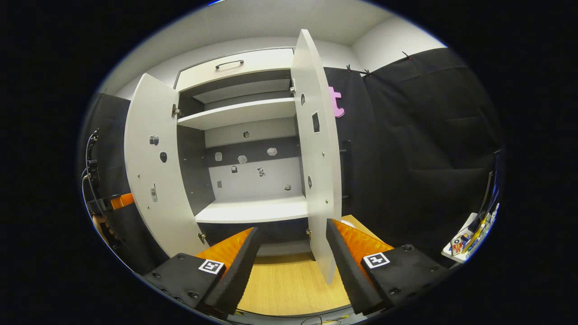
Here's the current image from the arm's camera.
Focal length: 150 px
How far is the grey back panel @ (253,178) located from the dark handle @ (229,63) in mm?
about 655 millimetres
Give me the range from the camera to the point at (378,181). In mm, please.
about 1031 millimetres
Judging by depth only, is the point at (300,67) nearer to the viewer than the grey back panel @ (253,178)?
yes
